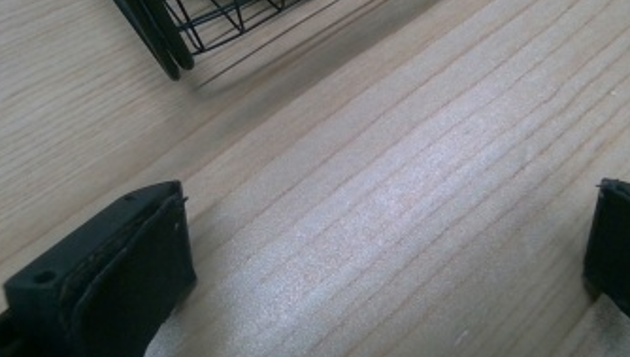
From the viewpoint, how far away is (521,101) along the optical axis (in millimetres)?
111

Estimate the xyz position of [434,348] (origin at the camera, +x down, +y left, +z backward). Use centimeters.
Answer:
(3.8, -2.7, -8.9)

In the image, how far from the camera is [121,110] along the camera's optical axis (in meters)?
0.12

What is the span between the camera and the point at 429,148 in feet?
0.35

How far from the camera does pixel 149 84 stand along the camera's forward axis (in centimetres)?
12.3

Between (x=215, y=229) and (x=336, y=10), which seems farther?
(x=336, y=10)

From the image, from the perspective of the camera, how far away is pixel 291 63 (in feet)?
0.40

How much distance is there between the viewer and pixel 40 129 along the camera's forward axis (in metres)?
0.12

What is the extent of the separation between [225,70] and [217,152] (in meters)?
0.03

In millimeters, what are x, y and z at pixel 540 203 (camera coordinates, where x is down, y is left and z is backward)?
(6, -57, -100)

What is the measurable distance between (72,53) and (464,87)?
11.9 centimetres

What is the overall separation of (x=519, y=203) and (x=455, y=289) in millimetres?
28

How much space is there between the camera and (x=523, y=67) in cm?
11.5

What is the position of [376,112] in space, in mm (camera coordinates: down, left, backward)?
(-18, -17, -114)

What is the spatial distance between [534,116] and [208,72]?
95mm

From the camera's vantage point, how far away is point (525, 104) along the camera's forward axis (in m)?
0.11

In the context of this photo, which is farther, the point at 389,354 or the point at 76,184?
the point at 76,184

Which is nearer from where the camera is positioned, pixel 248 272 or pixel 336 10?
pixel 248 272

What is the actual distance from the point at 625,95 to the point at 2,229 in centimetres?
17.1

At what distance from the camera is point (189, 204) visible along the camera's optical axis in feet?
0.35

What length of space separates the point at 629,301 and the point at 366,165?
6.3cm
